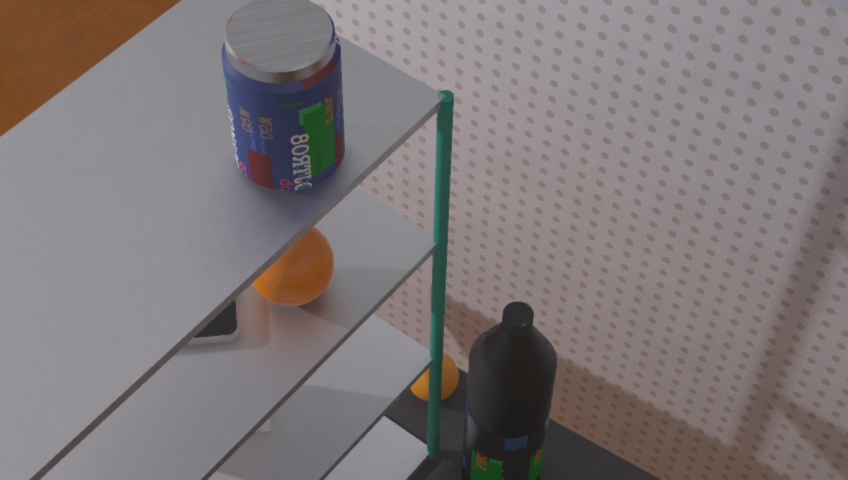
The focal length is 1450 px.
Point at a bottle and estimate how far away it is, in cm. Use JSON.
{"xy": [508, 399], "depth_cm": 142.6}
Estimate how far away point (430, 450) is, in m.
1.629
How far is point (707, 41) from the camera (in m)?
1.523
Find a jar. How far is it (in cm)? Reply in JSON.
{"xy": [284, 93], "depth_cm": 103.9}
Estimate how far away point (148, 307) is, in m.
1.058
